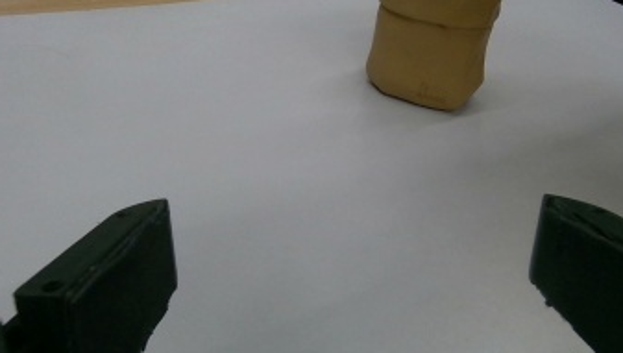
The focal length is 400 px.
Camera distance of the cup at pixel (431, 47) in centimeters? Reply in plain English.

25.5cm or so.

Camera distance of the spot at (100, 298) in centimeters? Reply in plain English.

6.3cm or so.

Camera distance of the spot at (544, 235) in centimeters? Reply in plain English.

8.6cm or so.

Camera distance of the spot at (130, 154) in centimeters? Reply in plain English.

22.1cm or so.

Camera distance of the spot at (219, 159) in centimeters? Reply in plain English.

22.5cm or so.

